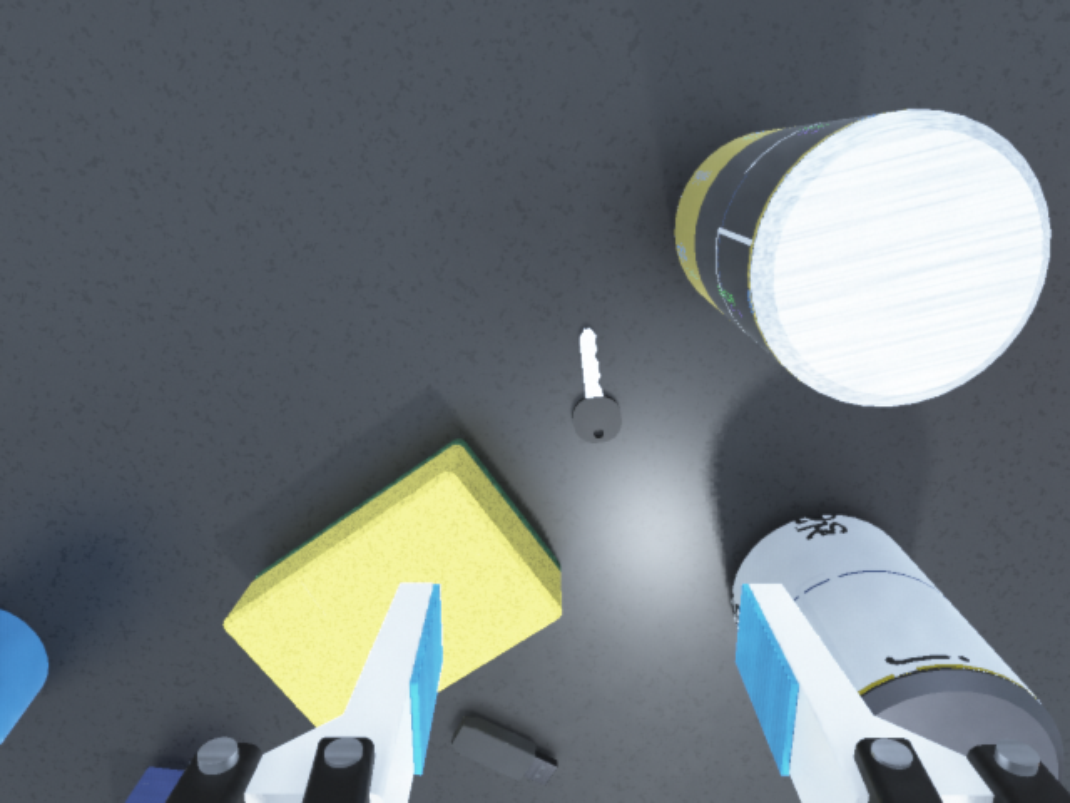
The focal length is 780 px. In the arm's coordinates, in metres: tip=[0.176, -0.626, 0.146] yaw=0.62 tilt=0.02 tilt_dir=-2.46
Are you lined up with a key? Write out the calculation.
Key: at (594, 404)
Going straight down, the gripper lands at: (568, 373)
Gap right in the image ≈ 0.010 m
Gap up in the image ≈ -0.011 m
Image right, in the arm's axes = (cos(yaw), sin(yaw)) = (cos(0.62), sin(0.62)) = (0.814, 0.581)
Image up, in the arm's axes = (-sin(yaw), cos(yaw)) = (-0.581, 0.814)
Move = gap right × image right + gap up × image up = 0.010 × (0.814, 0.581) + (-0.011) × (-0.581, 0.814) = (0.015, -0.003) m
Target = tip + move = (0.176, -0.626) + (0.015, -0.003) = (0.191, -0.629) m
Distance to move = √(0.015² + (-0.003)²) = 0.015 m
Lined up (within 0.02 m)? 0.015 < 0.02, so yes
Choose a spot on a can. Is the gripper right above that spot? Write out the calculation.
Can: at (870, 250)
Going straight down, the gripper lands at: (568, 373)
Gap right in the image ≈ 0.062 m
Gap up in the image ≈ 0.061 m
Image right, in the arm's axes = (cos(yaw), sin(yaw)) = (cos(0.62), sin(0.62)) = (0.814, 0.581)
Image up, in the arm's axes = (-sin(yaw), cos(yaw)) = (-0.581, 0.814)
Move = gap right × image right + gap up × image up = 0.062 × (0.814, 0.581) + 0.061 × (-0.581, 0.814) = (0.015, 0.086) m
Target = tip + move = (0.176, -0.626) + (0.015, 0.086) = (0.191, -0.540) m
Distance to move = √(0.015² + 0.086²) = 0.087 m
Lined up (within 0.02 m)? 0.087 ≥ 0.02, so no
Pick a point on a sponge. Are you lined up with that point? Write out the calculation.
Sponge: at (388, 544)
Going straight down, the gripper lands at: (568, 373)
Gap right in the image ≈ -0.066 m
Gap up in the image ≈ -0.055 m
Image right, in the arm's axes = (cos(yaw), sin(yaw)) = (cos(0.62), sin(0.62)) = (0.814, 0.581)
Image up, in the arm's axes = (-sin(yaw), cos(yaw)) = (-0.581, 0.814)
Move = gap right × image right + gap up × image up = -0.066 × (0.814, 0.581) + (-0.055) × (-0.581, 0.814) = (-0.022, -0.083) m
Target = tip + move = (0.176, -0.626) + (-0.022, -0.083) = (0.154, -0.709) m
Distance to move = √((-0.022)² + (-0.083)²) = 0.086 m
Lined up (within 0.02 m)? 0.086 ≥ 0.02, so no
